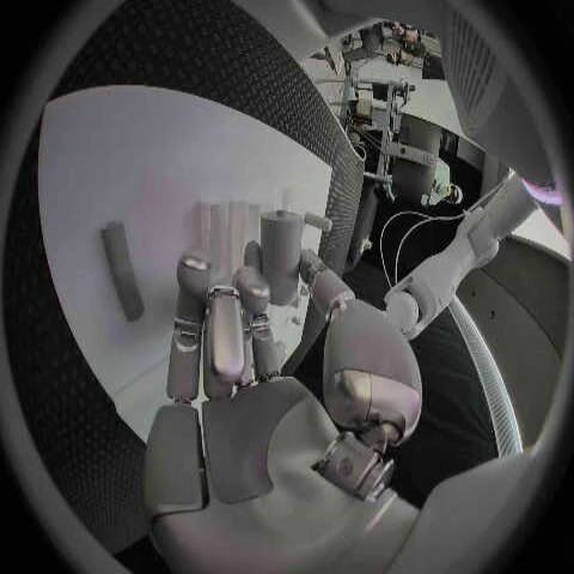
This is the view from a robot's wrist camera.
- the surface at (x=234, y=246) depth from viewpoint (m): 0.141
- camera range gap the surface at (x=390, y=133) over the surface at (x=237, y=256) (m): 0.681
- depth at the surface at (x=219, y=197) (m): 0.122
- farther item, the surface at (x=373, y=183) vs the surface at (x=310, y=327): surface at (x=373, y=183)
- depth of the surface at (x=297, y=350) (m): 0.473
- the surface at (x=310, y=327) to the surface at (x=219, y=197) straight line (m): 0.452
